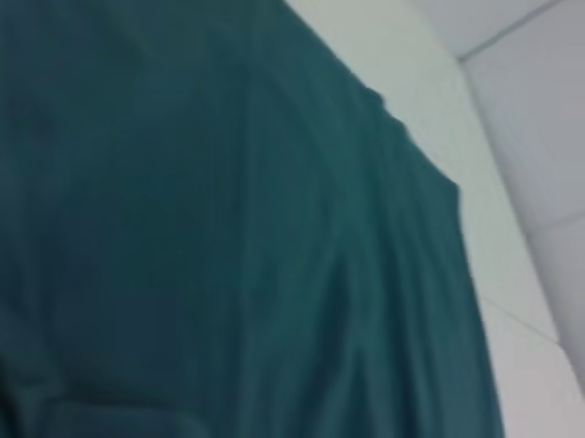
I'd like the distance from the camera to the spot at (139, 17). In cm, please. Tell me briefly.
Close to 31.6 centimetres.
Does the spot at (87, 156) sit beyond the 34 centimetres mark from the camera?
No
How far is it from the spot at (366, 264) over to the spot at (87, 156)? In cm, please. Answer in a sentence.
They're about 21.9 centimetres apart.
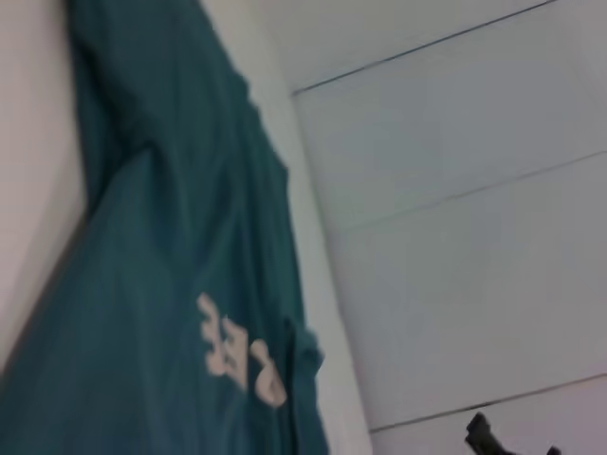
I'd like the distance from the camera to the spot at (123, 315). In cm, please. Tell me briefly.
Close to 26.8 centimetres.
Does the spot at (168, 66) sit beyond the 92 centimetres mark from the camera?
No
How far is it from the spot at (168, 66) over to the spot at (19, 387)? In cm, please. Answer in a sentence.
They're about 34.6 centimetres apart.
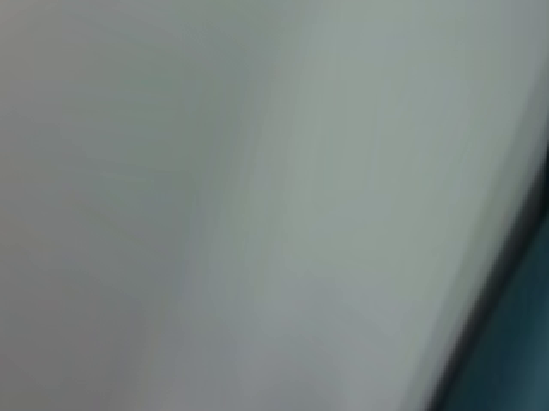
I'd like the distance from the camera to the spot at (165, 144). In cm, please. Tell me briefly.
Close to 14.4 centimetres.
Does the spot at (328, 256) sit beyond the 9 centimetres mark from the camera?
Yes
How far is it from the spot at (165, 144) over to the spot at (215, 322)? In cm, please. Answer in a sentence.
They're about 2.9 centimetres apart.
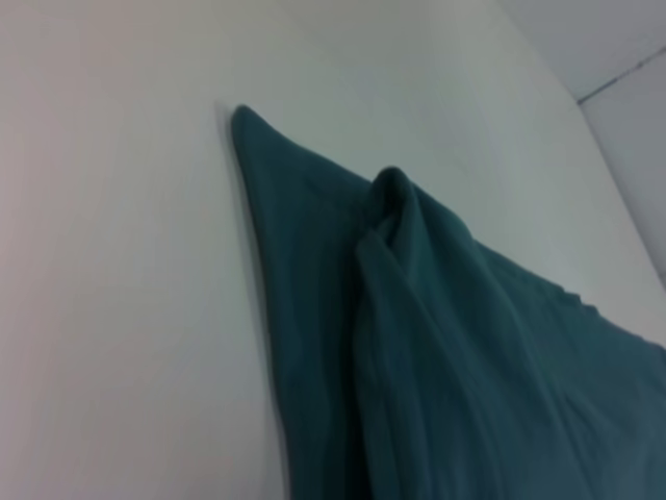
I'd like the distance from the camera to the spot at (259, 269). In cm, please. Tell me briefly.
Close to 24.1 centimetres.
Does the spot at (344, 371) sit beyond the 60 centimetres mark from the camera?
No
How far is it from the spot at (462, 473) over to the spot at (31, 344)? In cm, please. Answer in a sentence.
They're about 16.3 centimetres apart.
